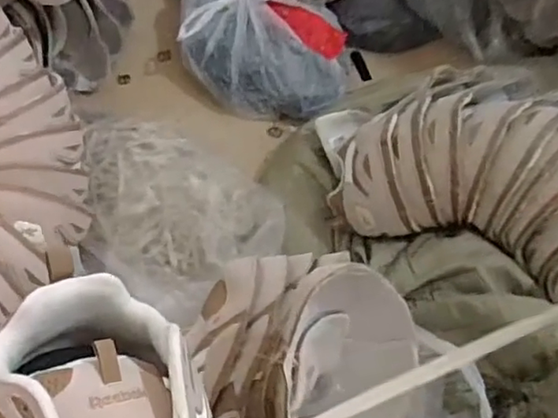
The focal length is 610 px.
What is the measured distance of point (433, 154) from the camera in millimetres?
706

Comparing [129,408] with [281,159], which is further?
[281,159]

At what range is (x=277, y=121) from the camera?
0.924 meters

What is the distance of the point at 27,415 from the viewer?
0.274 metres

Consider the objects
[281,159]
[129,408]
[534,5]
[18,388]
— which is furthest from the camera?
[534,5]

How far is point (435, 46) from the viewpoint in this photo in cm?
103.0

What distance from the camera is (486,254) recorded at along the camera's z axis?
728mm

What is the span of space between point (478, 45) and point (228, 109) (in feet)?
1.337

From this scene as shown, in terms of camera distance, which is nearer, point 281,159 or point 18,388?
point 18,388

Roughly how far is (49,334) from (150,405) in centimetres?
7.6

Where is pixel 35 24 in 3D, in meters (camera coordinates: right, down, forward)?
(-0.335, -0.253, 0.812)

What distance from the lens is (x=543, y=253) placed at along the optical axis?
72.5 centimetres

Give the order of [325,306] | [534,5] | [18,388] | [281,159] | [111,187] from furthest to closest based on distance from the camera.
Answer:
[534,5], [281,159], [111,187], [325,306], [18,388]

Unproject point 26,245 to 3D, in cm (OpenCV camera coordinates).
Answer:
(-25.7, 3.7, 58.7)

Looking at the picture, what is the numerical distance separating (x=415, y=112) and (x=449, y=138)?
48 mm

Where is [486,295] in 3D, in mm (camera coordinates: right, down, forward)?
(222, 97, 707)

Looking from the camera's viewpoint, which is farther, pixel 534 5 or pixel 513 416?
pixel 534 5

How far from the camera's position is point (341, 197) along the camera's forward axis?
29.47 inches

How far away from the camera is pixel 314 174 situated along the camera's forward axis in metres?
0.823

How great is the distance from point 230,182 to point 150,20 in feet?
1.184

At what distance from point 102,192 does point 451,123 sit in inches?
16.41

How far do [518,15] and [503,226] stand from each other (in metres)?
0.409

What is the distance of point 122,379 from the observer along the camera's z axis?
1.036ft
